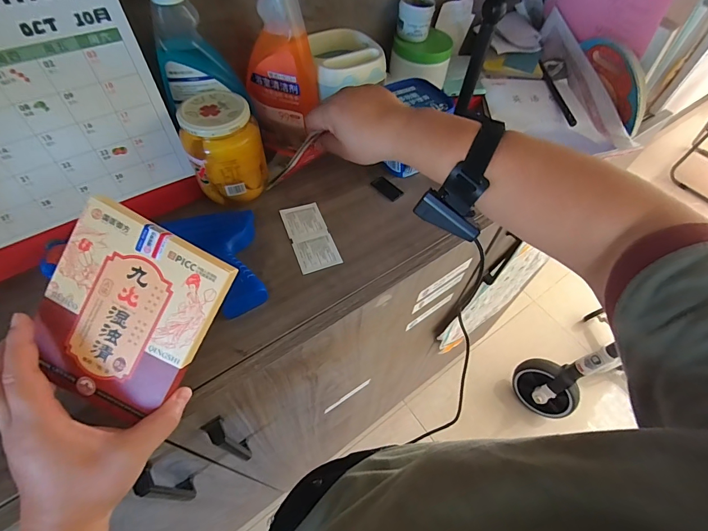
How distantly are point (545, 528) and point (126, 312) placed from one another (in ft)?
0.97

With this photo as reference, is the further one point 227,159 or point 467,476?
point 227,159

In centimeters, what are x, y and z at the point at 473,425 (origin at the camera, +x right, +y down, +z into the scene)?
(51.0, 67.8, 154.6)

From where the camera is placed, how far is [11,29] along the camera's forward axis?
0.29 metres

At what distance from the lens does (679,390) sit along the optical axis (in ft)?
0.65

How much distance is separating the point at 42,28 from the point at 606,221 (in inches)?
18.57

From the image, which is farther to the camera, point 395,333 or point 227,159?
point 395,333

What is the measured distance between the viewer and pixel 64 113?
341 millimetres

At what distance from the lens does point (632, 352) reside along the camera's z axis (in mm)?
235

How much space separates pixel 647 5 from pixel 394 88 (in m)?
0.37

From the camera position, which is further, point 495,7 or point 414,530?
point 495,7

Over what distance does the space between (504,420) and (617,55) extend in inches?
57.34

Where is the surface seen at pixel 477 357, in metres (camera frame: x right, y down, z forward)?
(0.555, 0.408, 1.619)

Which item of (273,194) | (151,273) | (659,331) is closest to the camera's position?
(659,331)

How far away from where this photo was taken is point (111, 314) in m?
0.28

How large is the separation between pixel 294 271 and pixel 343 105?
0.601 ft

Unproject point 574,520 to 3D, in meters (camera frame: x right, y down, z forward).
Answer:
(0.105, 0.121, 0.172)

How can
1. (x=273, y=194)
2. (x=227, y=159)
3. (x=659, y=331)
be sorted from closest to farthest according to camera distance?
1. (x=659, y=331)
2. (x=227, y=159)
3. (x=273, y=194)

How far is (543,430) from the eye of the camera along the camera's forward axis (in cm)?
136.7

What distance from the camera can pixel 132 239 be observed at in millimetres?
271

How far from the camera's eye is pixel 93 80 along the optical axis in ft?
1.11

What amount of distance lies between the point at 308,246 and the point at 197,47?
0.777 feet

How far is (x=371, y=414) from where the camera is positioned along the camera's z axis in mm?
1034
